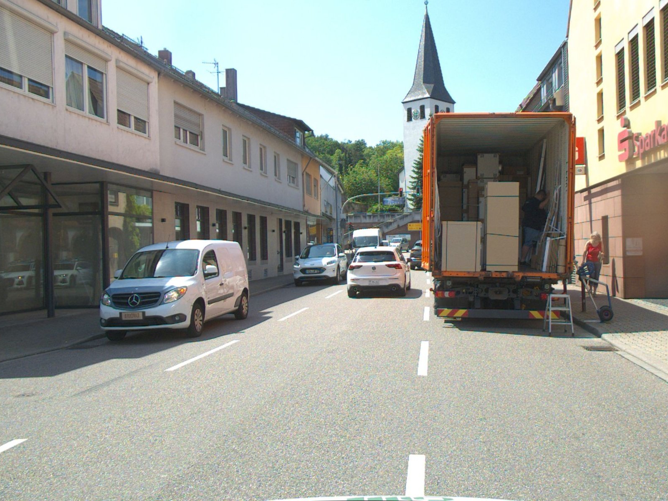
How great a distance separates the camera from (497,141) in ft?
53.3

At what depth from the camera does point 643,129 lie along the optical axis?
15037 millimetres

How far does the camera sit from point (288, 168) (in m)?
37.7

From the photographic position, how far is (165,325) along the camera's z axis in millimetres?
12358

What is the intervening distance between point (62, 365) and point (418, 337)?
5.54 meters

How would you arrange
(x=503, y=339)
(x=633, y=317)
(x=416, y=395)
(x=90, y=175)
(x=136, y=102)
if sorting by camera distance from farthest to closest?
(x=136, y=102) → (x=90, y=175) → (x=633, y=317) → (x=503, y=339) → (x=416, y=395)

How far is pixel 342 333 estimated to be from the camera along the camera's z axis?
11.9 meters

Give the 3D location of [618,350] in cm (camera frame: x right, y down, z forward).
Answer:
(439, 147, 1024)

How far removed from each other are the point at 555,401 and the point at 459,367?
6.89 feet

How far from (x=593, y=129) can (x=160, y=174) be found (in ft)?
43.2

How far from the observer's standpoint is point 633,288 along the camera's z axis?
16.7 metres

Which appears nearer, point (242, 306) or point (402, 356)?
point (402, 356)

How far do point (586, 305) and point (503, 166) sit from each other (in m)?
4.85

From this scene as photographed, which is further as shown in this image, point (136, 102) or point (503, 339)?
point (136, 102)

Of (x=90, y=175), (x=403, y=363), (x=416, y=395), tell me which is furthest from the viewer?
(x=90, y=175)

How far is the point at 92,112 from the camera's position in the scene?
1771 cm

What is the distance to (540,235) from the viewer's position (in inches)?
580

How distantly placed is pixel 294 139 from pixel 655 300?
94.6 ft

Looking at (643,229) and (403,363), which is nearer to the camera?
(403,363)

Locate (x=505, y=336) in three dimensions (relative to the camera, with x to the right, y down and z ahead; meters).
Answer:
(3.00, 1.43, 11.66)

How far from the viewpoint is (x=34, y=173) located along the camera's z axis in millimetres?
14720

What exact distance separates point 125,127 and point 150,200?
2.56 meters

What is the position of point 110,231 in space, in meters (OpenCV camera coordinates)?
(-6.05, -0.50, 18.60)
